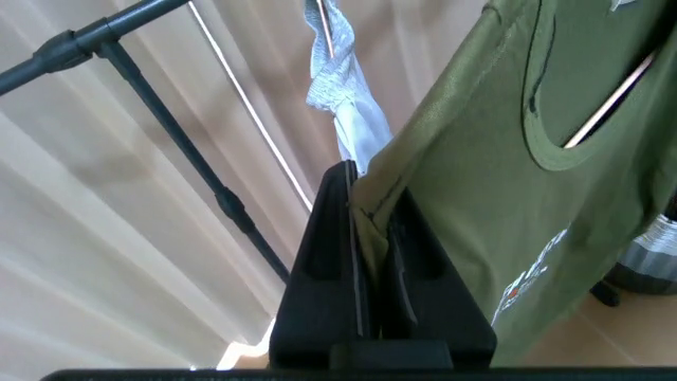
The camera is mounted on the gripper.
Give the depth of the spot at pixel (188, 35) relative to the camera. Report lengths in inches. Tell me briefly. 25.9 inches.
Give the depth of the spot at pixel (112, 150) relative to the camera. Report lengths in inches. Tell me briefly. 28.2 inches.
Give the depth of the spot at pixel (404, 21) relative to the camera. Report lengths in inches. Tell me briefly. 31.1 inches.
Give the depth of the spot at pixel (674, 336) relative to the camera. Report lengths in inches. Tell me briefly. 35.5 inches.
